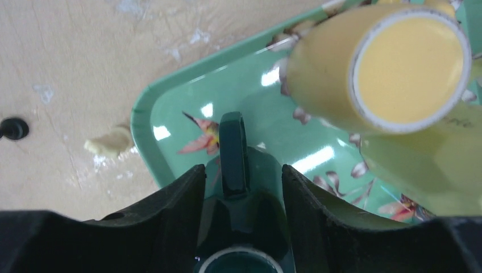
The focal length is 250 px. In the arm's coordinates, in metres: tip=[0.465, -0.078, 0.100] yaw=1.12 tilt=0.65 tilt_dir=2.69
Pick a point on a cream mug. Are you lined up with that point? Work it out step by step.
Cream mug: pixel (377, 72)
Going straight down, the gripper lands at: (242, 183)
Gap right in the image ≈ 0.063 m
Gap up in the image ≈ 0.061 m
Image right, in the arm's axes = (cos(yaw), sin(yaw)) = (cos(1.12), sin(1.12)) = (0.436, 0.900)
Image up, in the arm's axes = (-sin(yaw), cos(yaw)) = (-0.900, 0.436)
Move = gap right × image right + gap up × image up = 0.063 × (0.436, 0.900) + 0.061 × (-0.900, 0.436) = (-0.027, 0.083) m
New position = tip + move = (0.465, -0.078) + (-0.027, 0.083) = (0.438, 0.005) m
Length of the move = √((-0.027)² + 0.083²) = 0.087 m
Lined up (within 0.02 m)? 0.087 ≥ 0.02, so no
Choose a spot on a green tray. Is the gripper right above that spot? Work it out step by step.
Green tray: pixel (228, 82)
Going straight down, the gripper lands at: (242, 183)
Gap right in the image ≈ -0.013 m
Gap up in the image ≈ 0.064 m
Image right, in the arm's axes = (cos(yaw), sin(yaw)) = (cos(1.12), sin(1.12)) = (0.436, 0.900)
Image up, in the arm's axes = (-sin(yaw), cos(yaw)) = (-0.900, 0.436)
Move = gap right × image right + gap up × image up = -0.013 × (0.436, 0.900) + 0.064 × (-0.900, 0.436) = (-0.063, 0.016) m
New position = tip + move = (0.465, -0.078) + (-0.063, 0.016) = (0.402, -0.062) m
Length of the move = √((-0.063)² + 0.016²) = 0.065 m
Lined up (within 0.02 m)? 0.065 ≥ 0.02, so no
